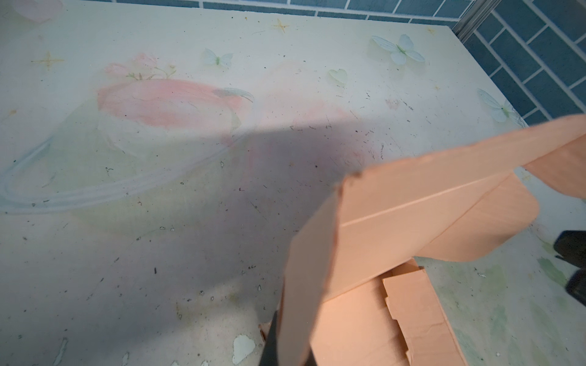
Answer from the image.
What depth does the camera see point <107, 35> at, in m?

Around 0.283 m.

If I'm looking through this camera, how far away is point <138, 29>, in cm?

It's 29.9 cm away.

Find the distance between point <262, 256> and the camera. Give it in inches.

The camera is 8.4 in from point <262, 256>.

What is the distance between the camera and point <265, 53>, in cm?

Close to 33.6 cm.

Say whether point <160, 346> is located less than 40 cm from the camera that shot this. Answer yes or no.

yes

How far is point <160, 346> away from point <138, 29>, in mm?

I'd say 384 mm.

